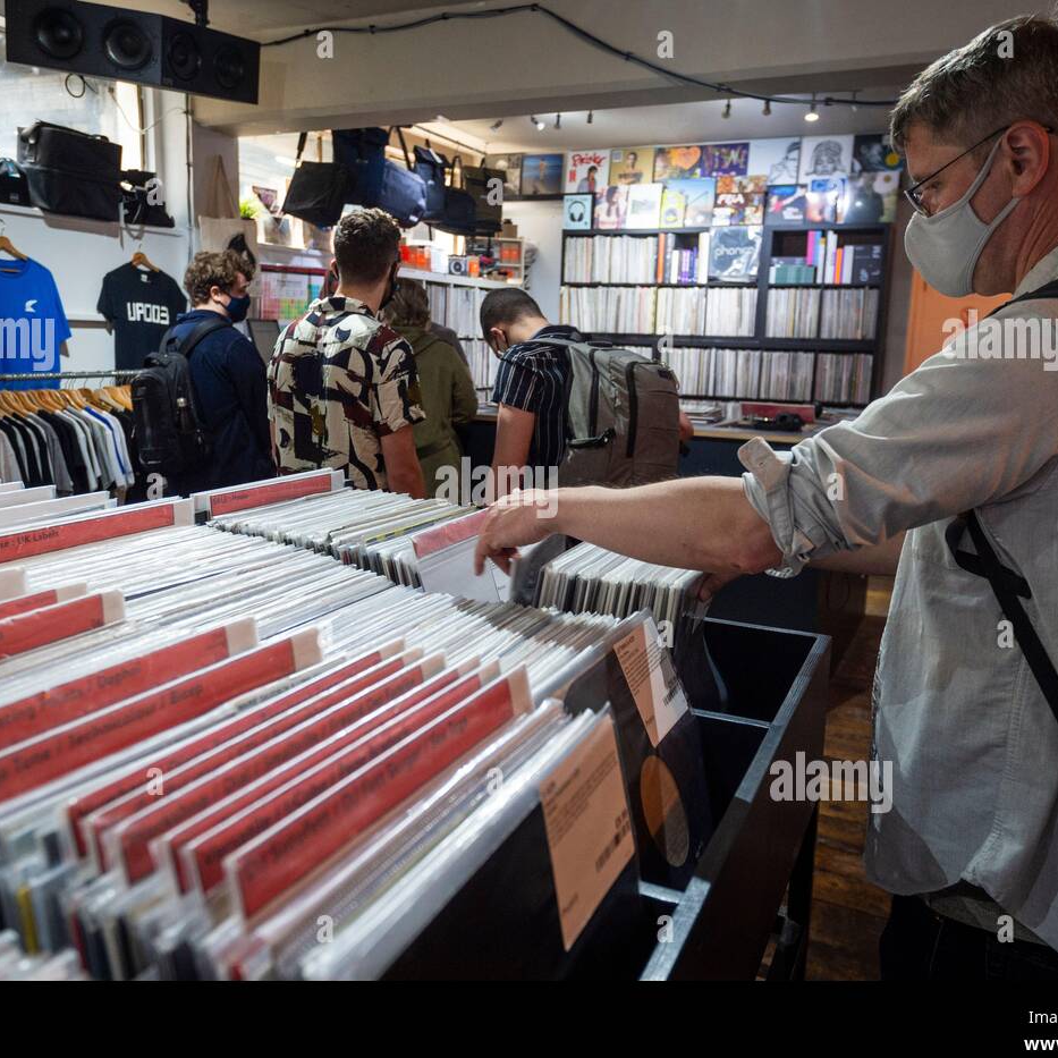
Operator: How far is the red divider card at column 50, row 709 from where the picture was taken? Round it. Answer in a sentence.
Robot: Looking through the camera, the red divider card at column 50, row 709 is about 71 centimeters away.
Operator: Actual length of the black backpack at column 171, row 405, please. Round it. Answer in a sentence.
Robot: At full length, the black backpack at column 171, row 405 measures close to 42 centimeters.
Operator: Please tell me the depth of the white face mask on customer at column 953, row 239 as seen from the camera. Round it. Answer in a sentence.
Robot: The camera is separated from the white face mask on customer at column 953, row 239 by 118 centimeters.
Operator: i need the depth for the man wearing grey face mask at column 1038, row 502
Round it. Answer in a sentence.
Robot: The man wearing grey face mask at column 1038, row 502 sits 101 centimeters from the camera.
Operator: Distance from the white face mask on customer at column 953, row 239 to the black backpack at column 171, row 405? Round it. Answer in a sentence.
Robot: Measured in 3D, the distance from the black backpack at column 171, row 405 to the white face mask on customer at column 953, row 239 is 240 centimeters.
